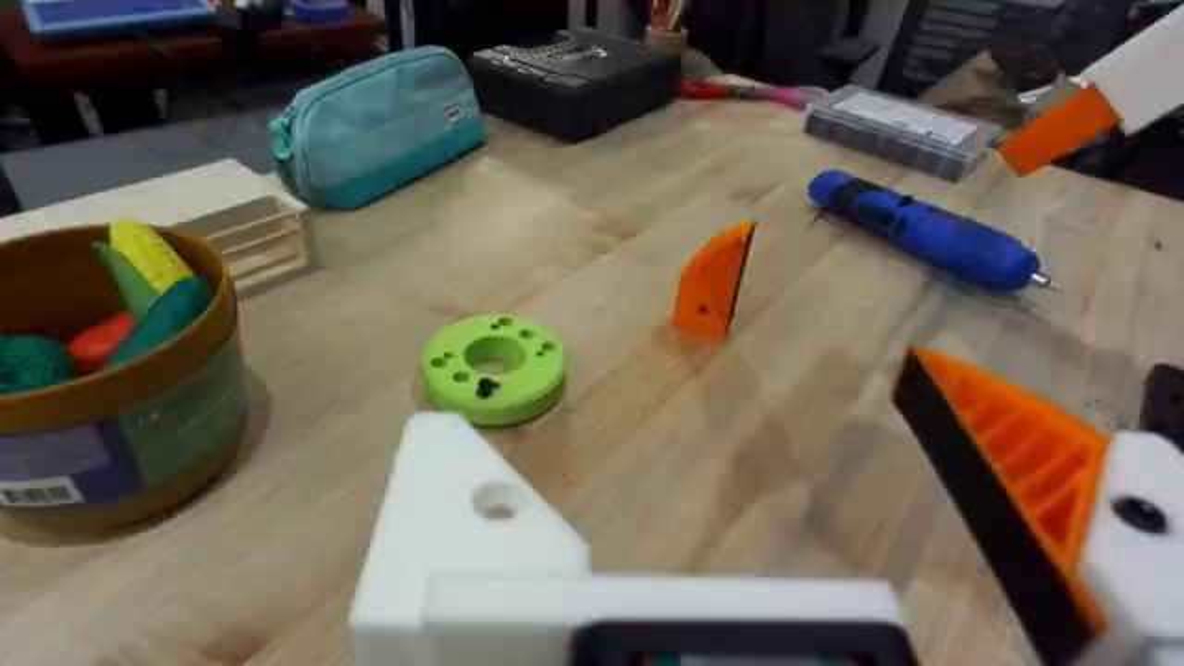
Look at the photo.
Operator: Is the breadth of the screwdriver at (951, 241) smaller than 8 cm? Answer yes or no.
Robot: Yes
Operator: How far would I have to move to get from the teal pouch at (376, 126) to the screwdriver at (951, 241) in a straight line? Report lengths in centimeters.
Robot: Approximately 50.1 cm.
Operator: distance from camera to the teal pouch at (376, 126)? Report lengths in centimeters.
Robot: Around 59.5 cm.
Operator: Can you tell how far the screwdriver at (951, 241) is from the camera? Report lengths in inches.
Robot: About 21.9 in from the camera.
